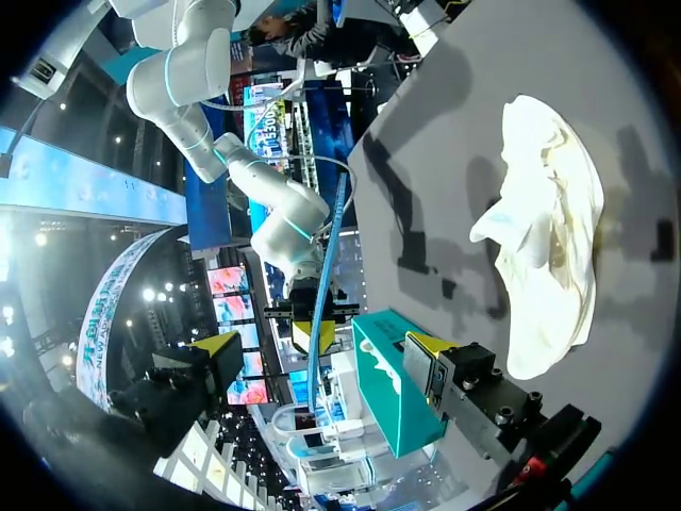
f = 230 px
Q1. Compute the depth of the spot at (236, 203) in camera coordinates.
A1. 2.72 m

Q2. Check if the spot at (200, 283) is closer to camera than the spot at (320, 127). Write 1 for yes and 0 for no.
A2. 0

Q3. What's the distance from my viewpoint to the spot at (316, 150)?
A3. 2.25 m

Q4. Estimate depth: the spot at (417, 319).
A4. 0.55 m

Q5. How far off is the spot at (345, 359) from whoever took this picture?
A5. 5.37 m

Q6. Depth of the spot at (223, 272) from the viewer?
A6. 6.23 m

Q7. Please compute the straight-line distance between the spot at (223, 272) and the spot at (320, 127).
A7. 5.47 m

